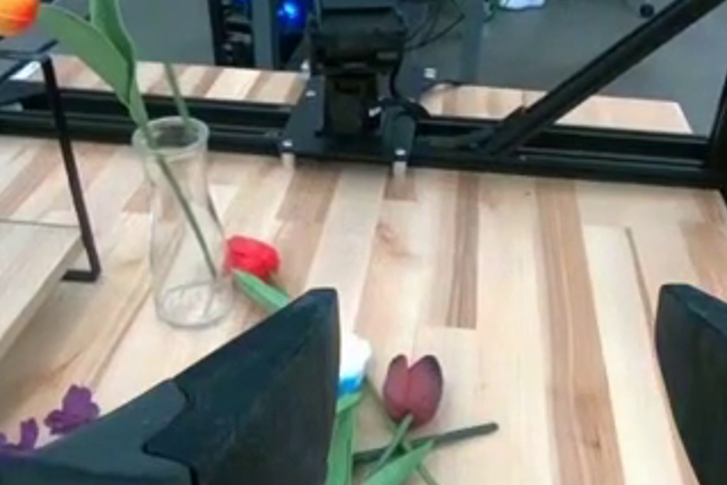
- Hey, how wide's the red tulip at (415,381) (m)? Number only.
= 0.035
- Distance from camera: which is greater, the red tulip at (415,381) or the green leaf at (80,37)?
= red tulip
